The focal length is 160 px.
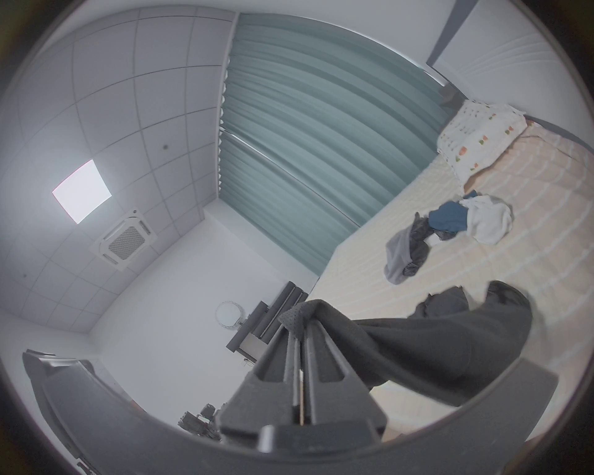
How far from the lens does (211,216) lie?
3.19 metres

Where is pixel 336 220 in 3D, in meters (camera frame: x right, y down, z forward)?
(0.541, -0.244, 2.140)

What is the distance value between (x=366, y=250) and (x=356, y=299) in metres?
0.44

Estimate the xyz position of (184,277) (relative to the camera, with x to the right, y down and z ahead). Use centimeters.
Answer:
(-223.8, 79.9, 276.3)

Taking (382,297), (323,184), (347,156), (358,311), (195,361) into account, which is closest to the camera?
(382,297)

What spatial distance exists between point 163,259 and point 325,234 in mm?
3290

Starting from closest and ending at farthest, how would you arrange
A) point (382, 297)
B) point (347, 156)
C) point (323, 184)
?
point (382, 297) < point (347, 156) < point (323, 184)

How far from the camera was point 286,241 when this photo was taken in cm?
312.0

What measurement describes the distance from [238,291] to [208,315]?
74.8cm

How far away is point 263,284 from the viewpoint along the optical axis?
10.514 feet

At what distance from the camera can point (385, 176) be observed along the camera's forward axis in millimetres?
1430

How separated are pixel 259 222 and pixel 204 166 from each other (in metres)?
1.48

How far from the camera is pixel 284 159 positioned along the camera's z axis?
75.85 inches

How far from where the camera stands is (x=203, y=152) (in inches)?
86.36

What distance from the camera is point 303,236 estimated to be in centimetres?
272.1

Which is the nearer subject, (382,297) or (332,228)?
(382,297)

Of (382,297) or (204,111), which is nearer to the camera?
(382,297)

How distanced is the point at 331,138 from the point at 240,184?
6.121 feet

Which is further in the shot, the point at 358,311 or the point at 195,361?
the point at 195,361

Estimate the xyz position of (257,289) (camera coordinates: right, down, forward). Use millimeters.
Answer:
(-797, 1044, 3126)

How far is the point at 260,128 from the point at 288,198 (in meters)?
1.05

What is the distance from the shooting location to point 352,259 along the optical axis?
4.140 ft

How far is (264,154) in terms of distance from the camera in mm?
2028
